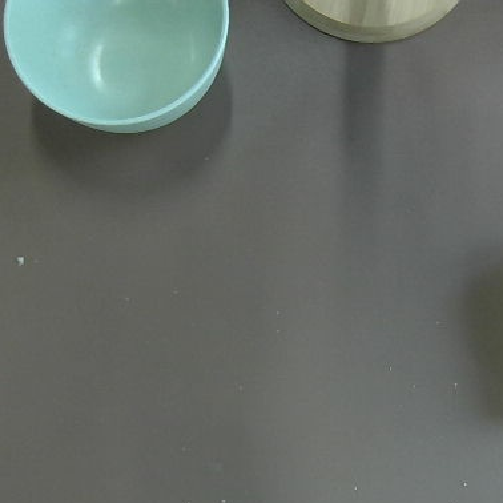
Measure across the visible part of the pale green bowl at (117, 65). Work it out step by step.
Real size: about 12.2 cm
Edges: (13, 66), (218, 66)
Size in the image = 218 - 13 = 205 px
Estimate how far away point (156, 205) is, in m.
0.413
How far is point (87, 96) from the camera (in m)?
0.401
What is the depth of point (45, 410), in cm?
40.0
